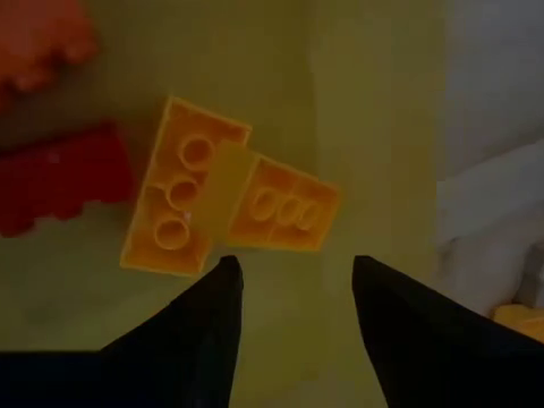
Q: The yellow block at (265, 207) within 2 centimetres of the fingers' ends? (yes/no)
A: No.
